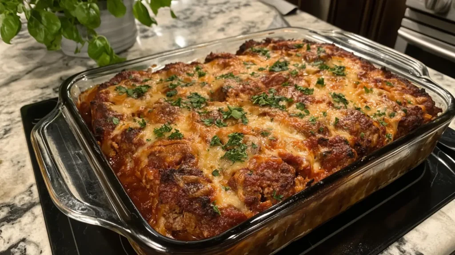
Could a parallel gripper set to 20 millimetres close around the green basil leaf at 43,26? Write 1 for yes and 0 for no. 0
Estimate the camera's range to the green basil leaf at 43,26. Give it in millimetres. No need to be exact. 567 millimetres
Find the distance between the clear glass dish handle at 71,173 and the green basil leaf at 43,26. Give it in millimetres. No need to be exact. 210 millimetres
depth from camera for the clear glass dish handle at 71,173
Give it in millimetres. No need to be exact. 439 millimetres
